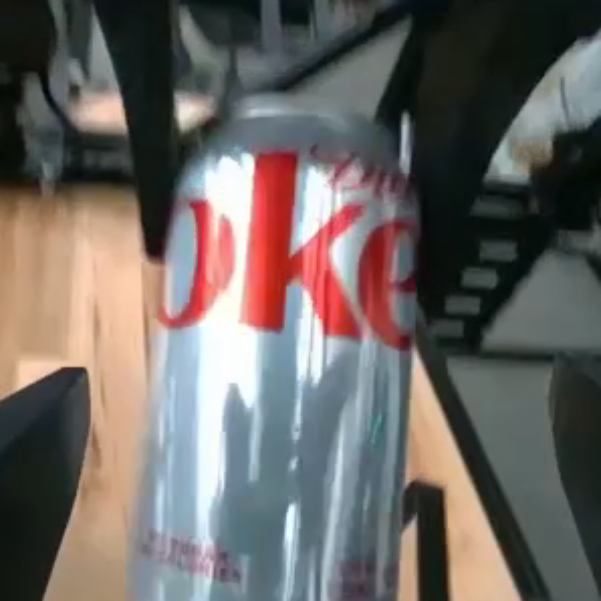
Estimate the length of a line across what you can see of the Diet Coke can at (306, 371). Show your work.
Physical span ≈ 5.9 cm
Opposite edges: (153, 361), (407, 378)
Span in the image = √((407 − 153)² + (378 − 361)²) = 255 px
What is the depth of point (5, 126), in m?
0.554
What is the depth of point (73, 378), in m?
0.096
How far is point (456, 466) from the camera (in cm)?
46.5
